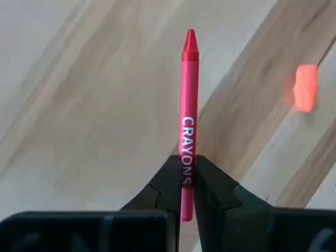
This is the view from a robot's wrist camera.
I need the length of the eraser at <306, 88>.
A. 0.04 meters
B. 0.03 meters
Answer:
B.
Which of the eraser at <306, 88> and the red crayon at <186, 122> is at the greater distance from the camera?
A. the eraser
B. the red crayon
Answer:
A.
